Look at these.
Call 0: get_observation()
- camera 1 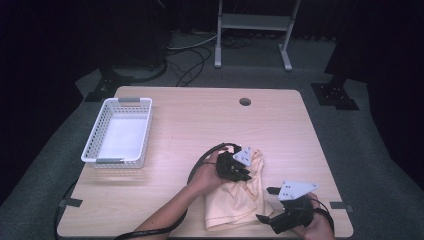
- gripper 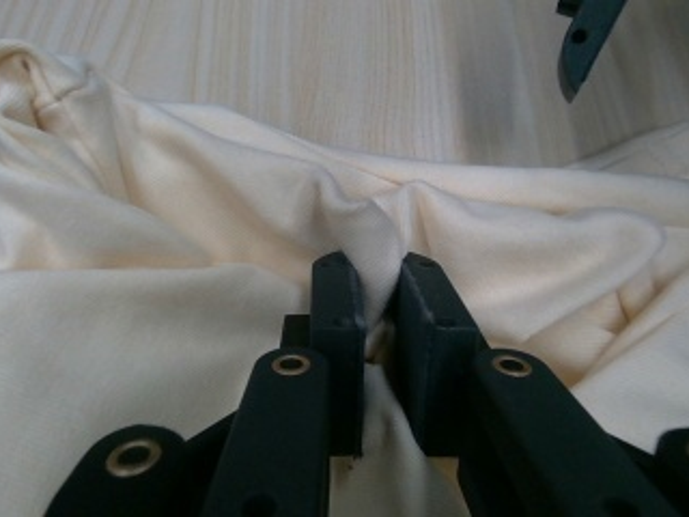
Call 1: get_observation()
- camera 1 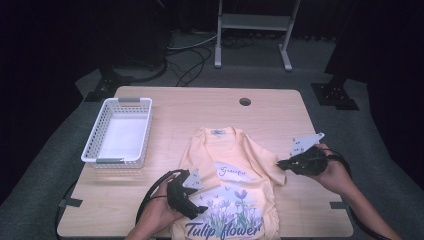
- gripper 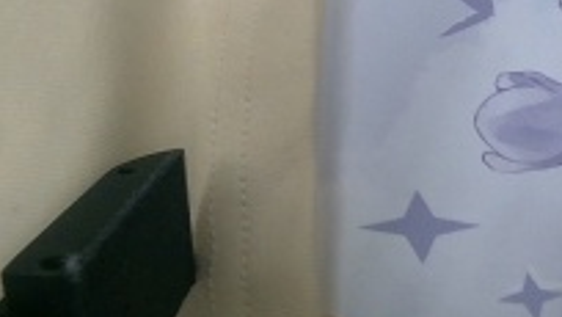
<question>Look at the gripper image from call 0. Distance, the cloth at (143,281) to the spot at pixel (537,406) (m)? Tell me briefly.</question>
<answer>I'd say 0.068 metres.</answer>
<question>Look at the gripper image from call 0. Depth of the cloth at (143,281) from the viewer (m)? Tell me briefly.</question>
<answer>Roughly 0.084 metres.</answer>
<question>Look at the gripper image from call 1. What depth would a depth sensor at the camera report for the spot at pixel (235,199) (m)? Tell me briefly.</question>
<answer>The depth is 0.101 metres.</answer>
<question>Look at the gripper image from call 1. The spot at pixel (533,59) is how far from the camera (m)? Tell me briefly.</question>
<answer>Looks like 0.111 metres.</answer>
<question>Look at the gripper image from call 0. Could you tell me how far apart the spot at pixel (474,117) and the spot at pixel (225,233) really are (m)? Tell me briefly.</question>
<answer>Close to 0.098 metres.</answer>
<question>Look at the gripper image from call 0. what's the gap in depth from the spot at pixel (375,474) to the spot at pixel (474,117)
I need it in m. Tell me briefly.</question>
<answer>Around 0.073 metres, I think.</answer>
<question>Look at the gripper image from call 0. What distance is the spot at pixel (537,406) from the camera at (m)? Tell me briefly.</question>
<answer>It's 0.061 metres away.</answer>
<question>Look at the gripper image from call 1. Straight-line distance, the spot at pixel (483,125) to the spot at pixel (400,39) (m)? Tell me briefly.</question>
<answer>My estimate is 0.024 metres.</answer>
